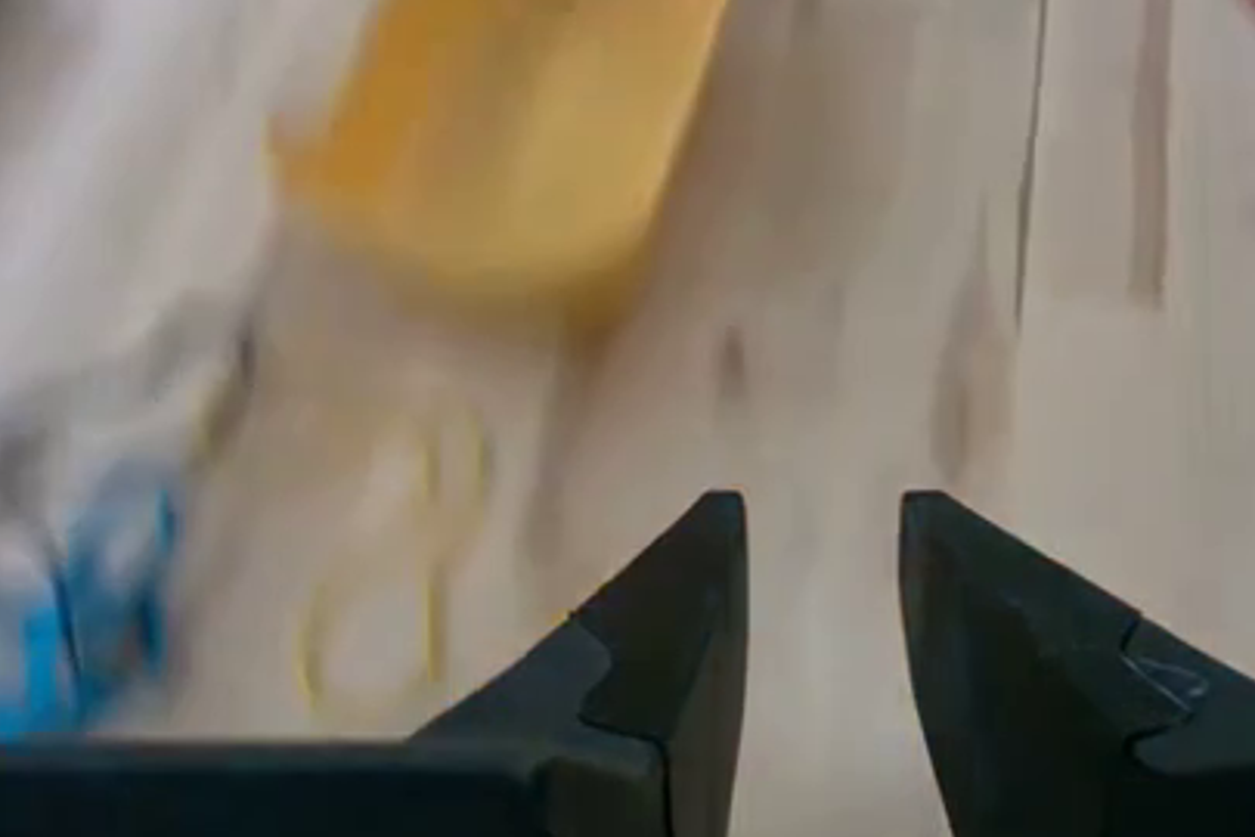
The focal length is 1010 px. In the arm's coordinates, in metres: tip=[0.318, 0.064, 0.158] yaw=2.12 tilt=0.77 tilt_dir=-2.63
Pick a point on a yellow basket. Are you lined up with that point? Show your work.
Yellow basket: at (488, 162)
Spot straight below the gripper: (755, 692)
Offset right in the picture: about -0.082 m
Offset up in the picture: about 0.157 m
Picture right, in the arm's axes = (cos(yaw), sin(yaw)) = (cos(2.12), sin(2.12)) = (-0.522, 0.853)
Picture up, in the arm's axes = (-sin(yaw), cos(yaw)) = (-0.853, -0.522)
Move = offset right * picture right + offset up * picture up = -0.082 * (-0.522, 0.853) + 0.157 * (-0.853, -0.522) = (-0.091, -0.152) m
New position = tip + move = (0.318, 0.064) + (-0.091, -0.152) = (0.227, -0.088) m
Distance to move = sqrt((-0.091)^2 + (-0.152)^2) = 0.177 m
Lined up (within 0.02 m)? 0.177 >= 0.02, so no
